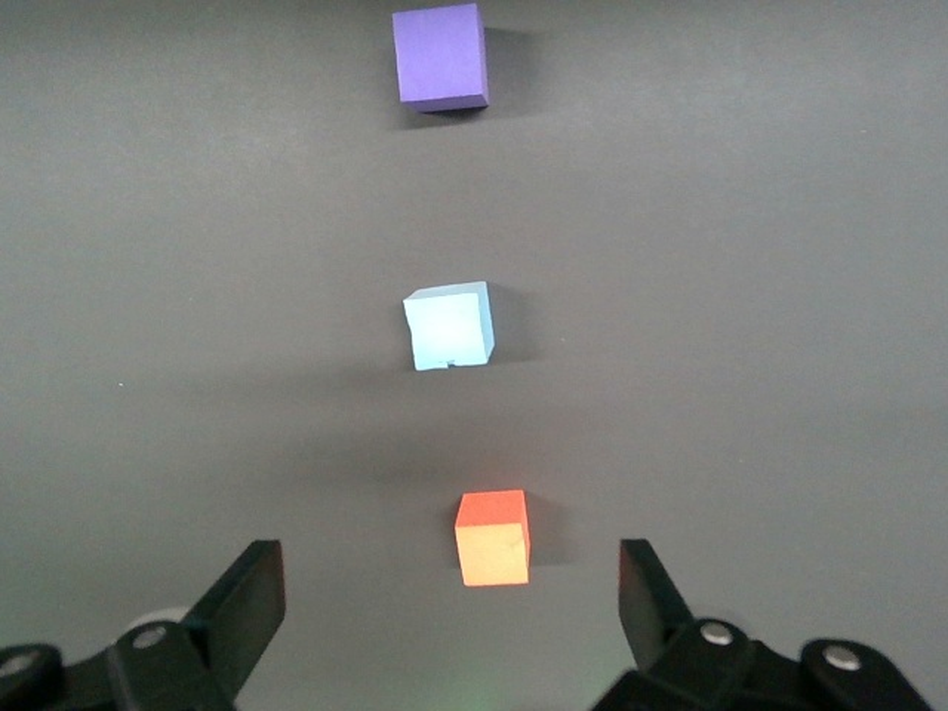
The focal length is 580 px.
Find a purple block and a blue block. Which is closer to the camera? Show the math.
Purple block: at (440, 55), depth ≈ 41.0 cm
Blue block: at (448, 328), depth ≈ 45.7 cm
Depths: 41.0 < 45.7
Closer: purple block
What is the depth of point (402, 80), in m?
0.42
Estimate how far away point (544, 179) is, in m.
0.48
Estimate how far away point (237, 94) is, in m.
0.49
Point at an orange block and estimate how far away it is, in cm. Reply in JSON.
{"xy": [492, 541], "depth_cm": 51.4}
